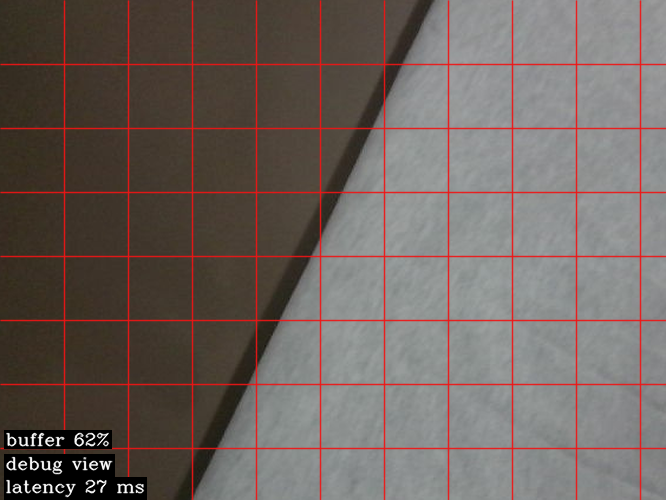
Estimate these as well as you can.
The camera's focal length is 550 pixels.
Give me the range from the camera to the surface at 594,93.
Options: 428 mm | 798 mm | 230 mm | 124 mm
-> 230 mm
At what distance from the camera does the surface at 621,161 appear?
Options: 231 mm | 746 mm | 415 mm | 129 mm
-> 231 mm
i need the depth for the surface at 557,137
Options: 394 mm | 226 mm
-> 226 mm
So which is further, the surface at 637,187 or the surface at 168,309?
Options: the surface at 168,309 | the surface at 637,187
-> the surface at 637,187
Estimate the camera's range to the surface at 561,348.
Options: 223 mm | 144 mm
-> 223 mm
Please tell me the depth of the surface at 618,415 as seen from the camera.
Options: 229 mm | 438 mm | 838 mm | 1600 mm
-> 229 mm
